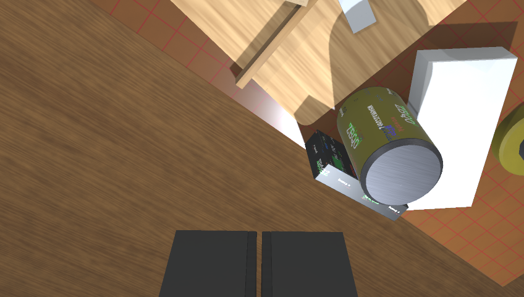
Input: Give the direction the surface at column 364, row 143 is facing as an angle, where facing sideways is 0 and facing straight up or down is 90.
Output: 0°
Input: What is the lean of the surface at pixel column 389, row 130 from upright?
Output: 0°
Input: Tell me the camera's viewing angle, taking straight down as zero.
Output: 33°
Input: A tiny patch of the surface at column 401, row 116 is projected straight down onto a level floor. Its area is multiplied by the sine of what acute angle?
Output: 0°
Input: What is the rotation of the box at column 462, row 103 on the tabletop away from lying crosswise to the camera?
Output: 89°
